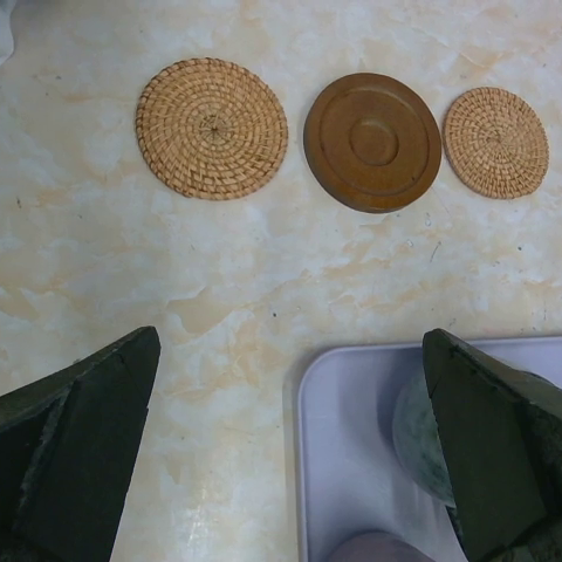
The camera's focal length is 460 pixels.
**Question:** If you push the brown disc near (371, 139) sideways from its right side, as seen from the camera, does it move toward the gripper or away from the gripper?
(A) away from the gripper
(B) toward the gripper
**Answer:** (B) toward the gripper

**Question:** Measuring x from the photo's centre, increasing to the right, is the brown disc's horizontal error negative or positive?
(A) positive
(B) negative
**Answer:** (A) positive

